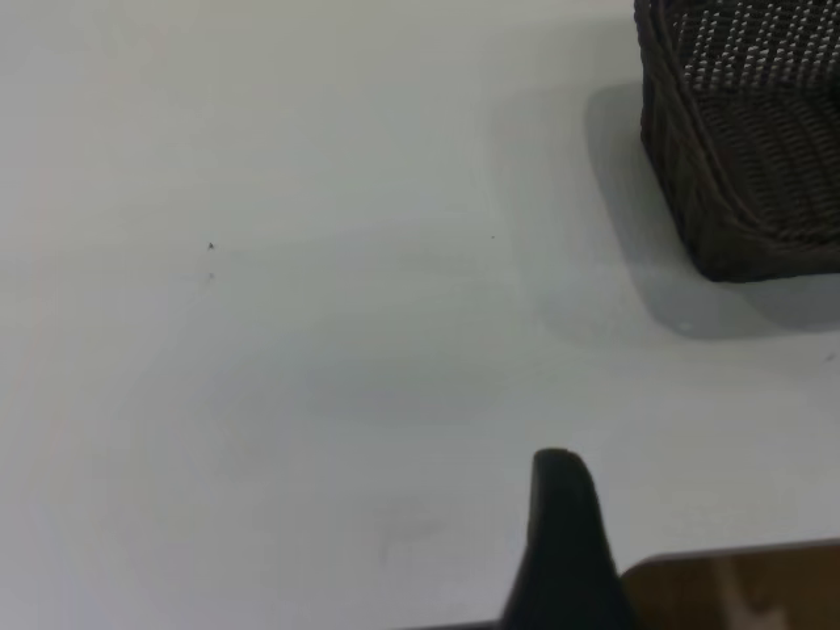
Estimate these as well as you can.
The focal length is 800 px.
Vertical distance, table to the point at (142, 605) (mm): 0
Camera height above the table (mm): 417
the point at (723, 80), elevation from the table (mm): 29
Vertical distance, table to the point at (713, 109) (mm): 17
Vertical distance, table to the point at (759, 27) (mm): 65
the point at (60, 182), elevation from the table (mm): 0
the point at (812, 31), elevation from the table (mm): 60
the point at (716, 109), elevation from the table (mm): 17
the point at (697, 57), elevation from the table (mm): 47
